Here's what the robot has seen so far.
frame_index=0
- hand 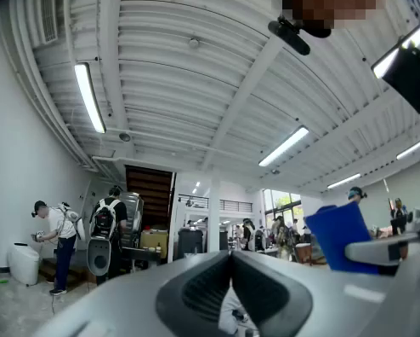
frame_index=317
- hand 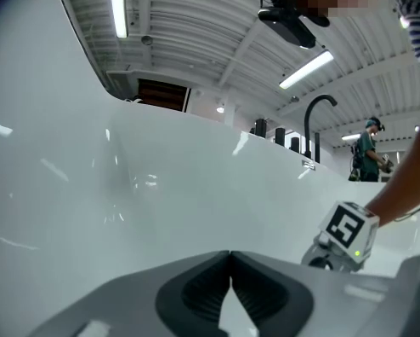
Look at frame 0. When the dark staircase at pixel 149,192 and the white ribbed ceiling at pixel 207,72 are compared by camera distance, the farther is the dark staircase.
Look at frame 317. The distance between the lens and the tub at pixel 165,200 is 28 centimeters.
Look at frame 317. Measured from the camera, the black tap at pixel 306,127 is 54 centimeters away.
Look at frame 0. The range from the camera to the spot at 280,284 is 4 centimeters.
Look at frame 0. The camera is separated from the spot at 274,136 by 216 centimeters.
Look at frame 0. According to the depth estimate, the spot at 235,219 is 372 centimeters from the camera.
